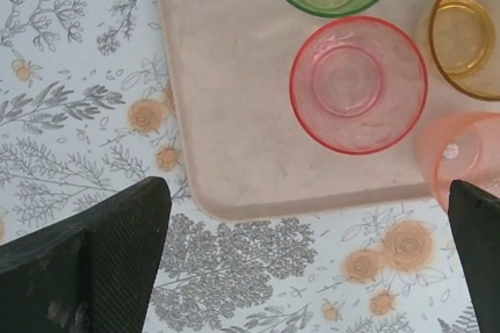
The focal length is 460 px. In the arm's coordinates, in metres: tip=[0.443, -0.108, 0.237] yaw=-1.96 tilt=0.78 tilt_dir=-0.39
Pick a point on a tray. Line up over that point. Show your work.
Tray: at (226, 26)
Spot straight below the gripper: (309, 128)
Offset right in the picture ≈ -0.065 m
Offset up in the picture ≈ 0.082 m
Picture right, in the arm's axes = (cos(yaw), sin(yaw)) = (cos(-1.96), sin(-1.96)) = (-0.379, -0.925)
Picture up, in the arm's axes = (-sin(yaw), cos(yaw)) = (0.925, -0.379)
Move = offset right × picture right + offset up × picture up = -0.065 × (-0.379, -0.925) + 0.082 × (0.925, -0.379) = (0.100, 0.029) m
Target = tip + move = (0.443, -0.108) + (0.100, 0.029) = (0.543, -0.079) m
Length of the move = √(0.100² + 0.029²) = 0.104 m
Lined up to begin with (within 0.02 m)? 0.104 ≥ 0.02, so no
